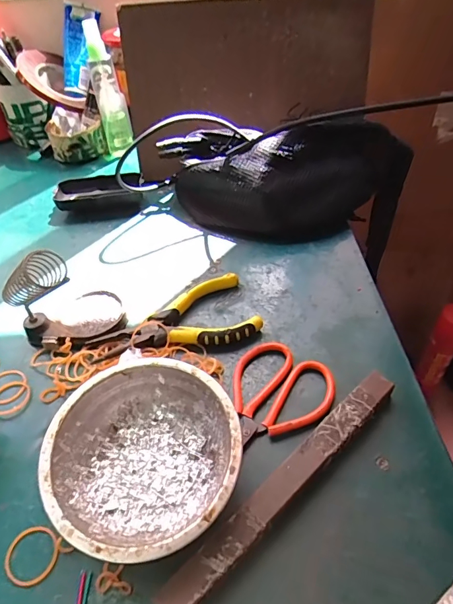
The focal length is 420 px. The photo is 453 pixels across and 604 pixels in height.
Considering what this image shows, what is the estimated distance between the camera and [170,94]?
1.692ft

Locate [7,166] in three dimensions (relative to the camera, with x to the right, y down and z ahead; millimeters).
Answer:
(-323, -199, 614)

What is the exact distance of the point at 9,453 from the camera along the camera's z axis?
31.7 centimetres

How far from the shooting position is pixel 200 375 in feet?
1.00

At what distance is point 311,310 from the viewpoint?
1.297ft

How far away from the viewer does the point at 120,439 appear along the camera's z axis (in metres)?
0.31

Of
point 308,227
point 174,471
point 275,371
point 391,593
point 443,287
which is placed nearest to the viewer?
point 391,593

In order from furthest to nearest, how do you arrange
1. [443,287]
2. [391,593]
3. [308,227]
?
[443,287]
[308,227]
[391,593]

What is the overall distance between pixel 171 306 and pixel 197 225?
139 mm

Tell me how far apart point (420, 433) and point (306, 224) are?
257 mm

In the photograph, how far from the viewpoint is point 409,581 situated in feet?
0.81

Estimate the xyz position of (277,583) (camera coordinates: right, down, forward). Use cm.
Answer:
(3.0, 16.8, 24.8)

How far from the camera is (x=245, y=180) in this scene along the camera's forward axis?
1.515 feet

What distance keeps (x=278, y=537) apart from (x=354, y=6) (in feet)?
1.70

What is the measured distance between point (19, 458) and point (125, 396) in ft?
0.30

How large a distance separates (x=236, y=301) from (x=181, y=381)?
0.12 m

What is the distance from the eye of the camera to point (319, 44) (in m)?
0.47

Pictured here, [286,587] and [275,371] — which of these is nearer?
[286,587]

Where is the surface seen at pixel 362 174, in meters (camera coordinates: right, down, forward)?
(0.158, -0.147, 0.482)

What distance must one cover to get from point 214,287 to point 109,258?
0.443ft

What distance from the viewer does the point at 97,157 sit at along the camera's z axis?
61.5 cm

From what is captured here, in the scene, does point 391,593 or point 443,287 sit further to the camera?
point 443,287

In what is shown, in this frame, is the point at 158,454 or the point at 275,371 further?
the point at 275,371
